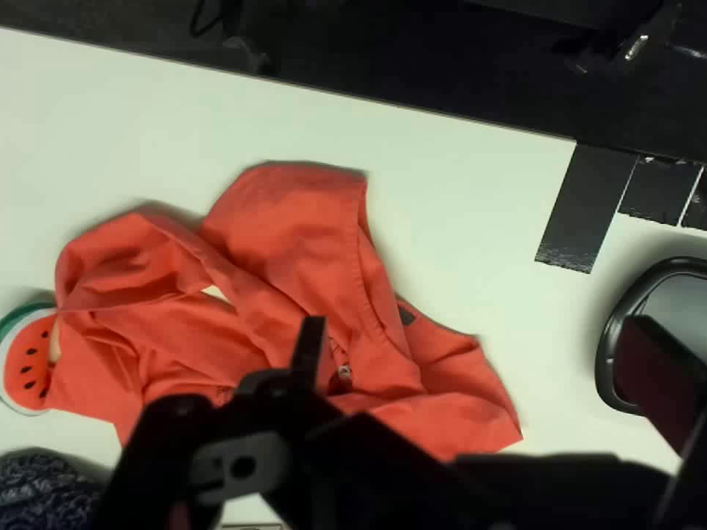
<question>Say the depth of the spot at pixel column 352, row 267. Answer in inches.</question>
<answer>18.6 in.</answer>
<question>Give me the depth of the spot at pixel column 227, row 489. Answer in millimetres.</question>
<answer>115 mm.</answer>
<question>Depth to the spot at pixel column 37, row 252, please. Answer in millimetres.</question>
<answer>540 mm.</answer>
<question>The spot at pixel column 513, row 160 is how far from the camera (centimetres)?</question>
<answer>44.4 cm.</answer>
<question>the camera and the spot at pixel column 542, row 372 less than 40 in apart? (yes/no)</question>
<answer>Yes.</answer>
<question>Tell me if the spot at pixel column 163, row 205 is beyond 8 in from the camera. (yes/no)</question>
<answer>Yes.</answer>
